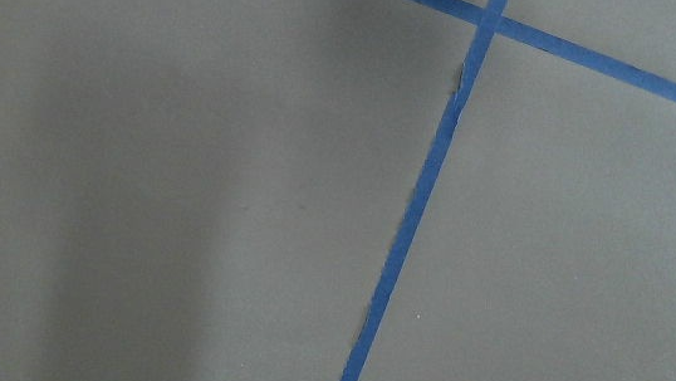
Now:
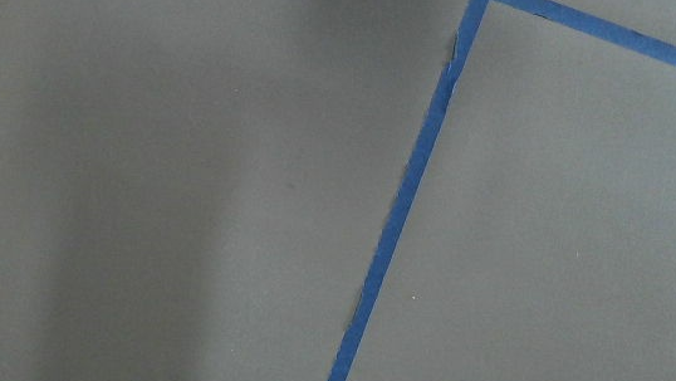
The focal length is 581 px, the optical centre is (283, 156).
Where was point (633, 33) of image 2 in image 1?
[630, 67]
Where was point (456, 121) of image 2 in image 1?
[461, 147]
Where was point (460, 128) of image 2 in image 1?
[465, 155]
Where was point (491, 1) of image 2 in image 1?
[497, 35]
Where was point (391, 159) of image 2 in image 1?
[398, 182]
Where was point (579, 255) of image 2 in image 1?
[577, 278]
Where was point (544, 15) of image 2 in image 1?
[546, 49]
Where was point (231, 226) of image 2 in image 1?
[244, 245]
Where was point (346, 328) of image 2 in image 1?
[352, 345]
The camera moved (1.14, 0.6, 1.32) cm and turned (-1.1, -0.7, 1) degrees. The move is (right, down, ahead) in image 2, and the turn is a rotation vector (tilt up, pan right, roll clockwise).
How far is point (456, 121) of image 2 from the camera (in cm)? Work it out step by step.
In image 1: (461, 147)
Lens distortion: small
Without the rotation = (461, 147) rotated by (1.1, 0.7, -1) degrees = (469, 133)
Shift in x = 469 - 456 = 13 px
Pixels from centre = 469 - 283 = 186 px
Depth = (focal length * move right - pixels from centre * move ahead) / shift = (581 * 1.14 - 186 * 1.32) / 13 = (662.34 - 245.52) / 13 = 416.82 / 13 = 32.1 cm
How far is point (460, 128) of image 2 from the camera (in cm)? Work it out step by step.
In image 1: (465, 155)
Lens distortion: small
Without the rotation = (465, 155) rotated by (1.1, 0.7, -1) degrees = (473, 141)
Shift in x = 473 - 460 = 13 px
Pixels from centre = 473 - 283 = 190 px
Depth = (focal length * move right - pixels from centre * move ahead) / shift = (581 * 1.14 - 190 * 1.32) / 13 = (662.34 - 250.8) / 13 = 411.54 / 13 = 31.7 cm
